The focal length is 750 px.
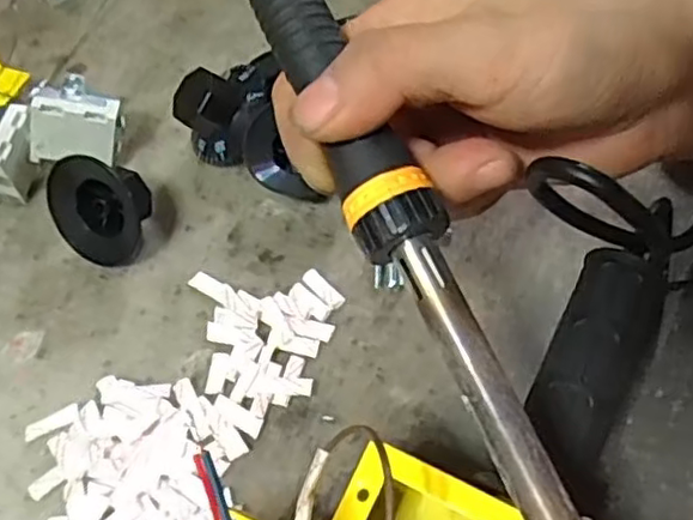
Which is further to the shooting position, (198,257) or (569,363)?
(198,257)

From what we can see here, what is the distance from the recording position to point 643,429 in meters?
0.258

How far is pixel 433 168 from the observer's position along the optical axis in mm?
203

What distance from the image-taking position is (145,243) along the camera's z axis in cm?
33.6

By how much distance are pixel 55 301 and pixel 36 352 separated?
0.077ft

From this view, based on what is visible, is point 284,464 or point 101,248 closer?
point 284,464

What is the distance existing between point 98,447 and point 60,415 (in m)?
0.025

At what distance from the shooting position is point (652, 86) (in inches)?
7.59

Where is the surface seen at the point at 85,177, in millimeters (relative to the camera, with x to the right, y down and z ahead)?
(-108, -34, 317)

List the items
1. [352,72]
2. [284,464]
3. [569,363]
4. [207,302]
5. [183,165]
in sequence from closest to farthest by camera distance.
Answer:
[352,72] < [569,363] < [284,464] < [207,302] < [183,165]

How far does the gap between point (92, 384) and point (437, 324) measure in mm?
173

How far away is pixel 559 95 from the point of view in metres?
0.186

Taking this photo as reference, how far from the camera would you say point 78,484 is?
27.9 centimetres

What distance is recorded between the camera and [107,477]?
0.276 m

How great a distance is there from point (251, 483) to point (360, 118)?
14.8cm

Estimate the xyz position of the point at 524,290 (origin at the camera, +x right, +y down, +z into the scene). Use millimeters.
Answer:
(72, 12, 296)

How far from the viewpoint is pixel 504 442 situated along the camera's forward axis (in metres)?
0.175

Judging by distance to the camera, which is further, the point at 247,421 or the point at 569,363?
the point at 247,421

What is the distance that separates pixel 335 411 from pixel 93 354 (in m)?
0.104

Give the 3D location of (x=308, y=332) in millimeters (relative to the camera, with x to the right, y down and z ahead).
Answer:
(-15, 28, 298)

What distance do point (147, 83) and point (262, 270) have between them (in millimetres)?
140

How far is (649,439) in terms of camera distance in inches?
10.11

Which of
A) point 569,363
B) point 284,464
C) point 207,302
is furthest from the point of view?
point 207,302
